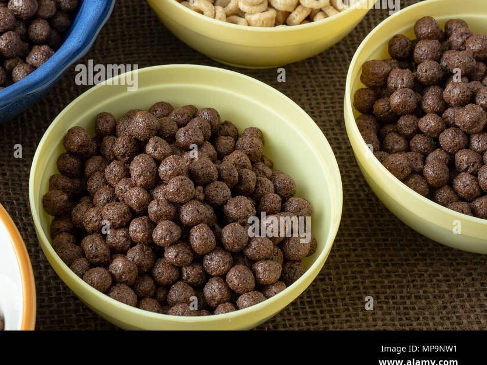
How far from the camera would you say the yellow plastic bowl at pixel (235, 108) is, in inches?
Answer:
Approx. 20.2 in
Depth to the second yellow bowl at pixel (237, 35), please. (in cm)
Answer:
Approx. 51.9 cm
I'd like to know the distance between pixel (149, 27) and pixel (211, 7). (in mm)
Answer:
Approx. 56 mm
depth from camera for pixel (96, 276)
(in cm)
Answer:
Approx. 45.1 cm
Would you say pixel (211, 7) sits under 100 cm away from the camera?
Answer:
Yes
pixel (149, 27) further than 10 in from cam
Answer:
Yes
